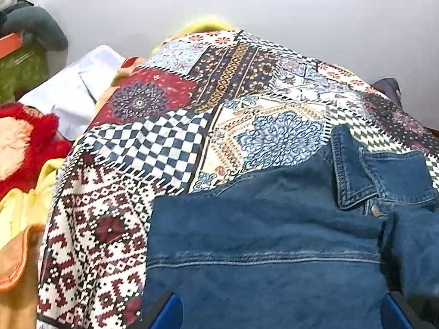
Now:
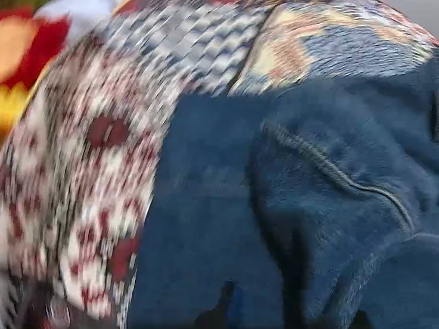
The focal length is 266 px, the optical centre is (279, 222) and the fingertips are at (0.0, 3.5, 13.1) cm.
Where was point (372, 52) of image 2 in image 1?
[292, 137]
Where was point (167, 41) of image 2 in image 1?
[140, 154]
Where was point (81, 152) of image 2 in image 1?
[94, 244]
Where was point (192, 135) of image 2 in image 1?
[166, 229]
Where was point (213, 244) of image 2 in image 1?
[186, 297]
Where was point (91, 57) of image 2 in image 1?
[88, 172]
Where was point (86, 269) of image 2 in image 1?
[108, 321]
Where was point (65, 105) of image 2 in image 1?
[77, 211]
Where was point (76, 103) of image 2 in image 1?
[84, 209]
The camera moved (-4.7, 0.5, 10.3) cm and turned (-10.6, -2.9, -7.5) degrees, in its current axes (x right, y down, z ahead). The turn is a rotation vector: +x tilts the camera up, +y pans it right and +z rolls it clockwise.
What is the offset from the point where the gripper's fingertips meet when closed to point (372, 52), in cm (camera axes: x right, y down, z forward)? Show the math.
Same point in image 1: (292, 137)
Lens distortion: too large to triangulate
Depth ~ 23.3 cm
Right of the camera ~ 10.2 cm
Down from the camera ~ -18.5 cm
From the fingertips = (right, down, depth) - fingertips = (10.2, -18.5, 23.3) - (0.0, 3.5, 13.1) = (10.2, -22.0, 10.2) cm
Would closing now pinch that exact spot? no
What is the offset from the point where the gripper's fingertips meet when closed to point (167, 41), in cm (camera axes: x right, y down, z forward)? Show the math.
Same point in image 1: (140, 154)
Lens distortion: too large to triangulate
Depth ~ 19.7 cm
Right of the camera ~ -10.8 cm
Down from the camera ~ -17.5 cm
From the fingertips = (right, down, depth) - fingertips = (-10.8, -17.5, 19.7) - (0.0, 3.5, 13.1) = (-10.8, -21.0, 6.6) cm
Would closing now pinch that exact spot? no
